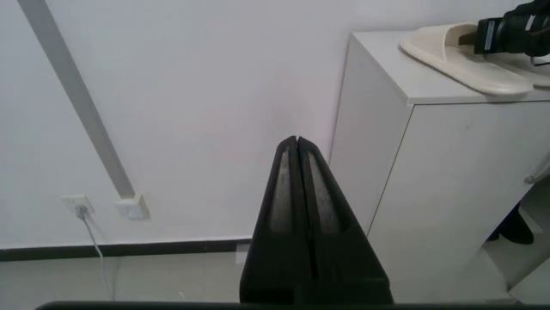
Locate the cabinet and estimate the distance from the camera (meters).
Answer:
(447, 172), 0.330 meters

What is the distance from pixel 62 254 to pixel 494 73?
0.99m

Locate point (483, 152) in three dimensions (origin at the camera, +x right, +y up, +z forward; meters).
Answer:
(0.243, 0.007, 0.314)

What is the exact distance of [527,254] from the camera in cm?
56.7

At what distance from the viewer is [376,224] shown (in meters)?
0.39

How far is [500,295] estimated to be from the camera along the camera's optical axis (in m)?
0.62

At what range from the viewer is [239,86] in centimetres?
49.0

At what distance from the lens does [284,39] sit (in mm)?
448

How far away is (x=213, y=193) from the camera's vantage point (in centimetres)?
64.7

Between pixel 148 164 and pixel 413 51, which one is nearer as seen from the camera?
pixel 413 51

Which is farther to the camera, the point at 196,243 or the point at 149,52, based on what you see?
the point at 196,243

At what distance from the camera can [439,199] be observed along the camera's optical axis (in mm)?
363

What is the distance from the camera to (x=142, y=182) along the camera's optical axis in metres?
0.61

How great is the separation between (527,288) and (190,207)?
2.491 ft

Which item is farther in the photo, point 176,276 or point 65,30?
point 176,276

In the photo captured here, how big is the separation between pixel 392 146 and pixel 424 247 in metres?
0.24

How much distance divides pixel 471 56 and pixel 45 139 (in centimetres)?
70.0

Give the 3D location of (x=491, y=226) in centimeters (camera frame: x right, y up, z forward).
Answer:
(33.5, -10.4, 41.8)
